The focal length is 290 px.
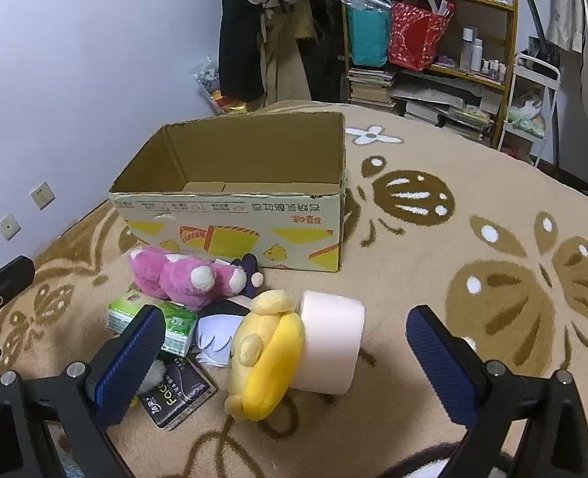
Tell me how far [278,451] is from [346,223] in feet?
0.851

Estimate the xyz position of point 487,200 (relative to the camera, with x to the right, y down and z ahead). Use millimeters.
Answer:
(282, -53, 345)

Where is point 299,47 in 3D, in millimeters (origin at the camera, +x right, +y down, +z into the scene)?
(28, -808, 1017)

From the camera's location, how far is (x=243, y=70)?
1016 mm

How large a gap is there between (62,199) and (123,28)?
29.10 inches

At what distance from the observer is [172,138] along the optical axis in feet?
1.161

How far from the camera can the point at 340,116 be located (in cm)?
30.3

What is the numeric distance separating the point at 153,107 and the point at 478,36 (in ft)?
4.701

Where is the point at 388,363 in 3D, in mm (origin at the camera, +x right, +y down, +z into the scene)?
(84, 111, 227)

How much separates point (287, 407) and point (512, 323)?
24.0cm

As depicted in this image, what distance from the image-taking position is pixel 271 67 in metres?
1.064

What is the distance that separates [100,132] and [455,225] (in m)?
1.218

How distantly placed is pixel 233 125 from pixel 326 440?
0.353 metres

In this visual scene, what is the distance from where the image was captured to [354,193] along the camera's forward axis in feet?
1.230

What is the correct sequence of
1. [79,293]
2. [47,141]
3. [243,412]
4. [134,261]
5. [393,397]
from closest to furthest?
[243,412] → [393,397] → [134,261] → [79,293] → [47,141]

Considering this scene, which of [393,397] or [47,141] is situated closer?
[393,397]

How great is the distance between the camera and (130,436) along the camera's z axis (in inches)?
7.41

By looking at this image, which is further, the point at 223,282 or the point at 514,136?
the point at 514,136

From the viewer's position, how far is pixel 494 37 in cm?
74.2

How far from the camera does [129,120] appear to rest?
0.986 metres

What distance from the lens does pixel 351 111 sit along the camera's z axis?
57.5 centimetres

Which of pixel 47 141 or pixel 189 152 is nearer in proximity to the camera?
pixel 189 152

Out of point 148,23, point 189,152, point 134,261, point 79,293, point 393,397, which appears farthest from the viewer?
point 148,23
